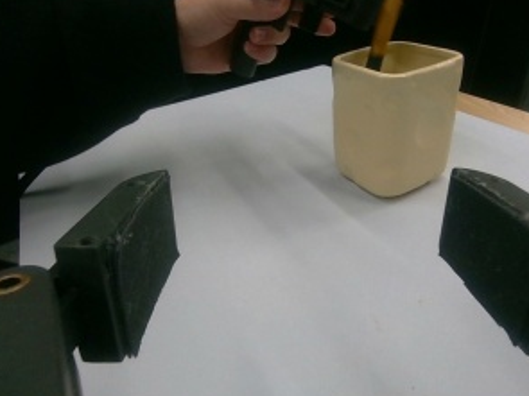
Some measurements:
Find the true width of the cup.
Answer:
9.8 cm
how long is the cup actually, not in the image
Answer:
13.9 cm
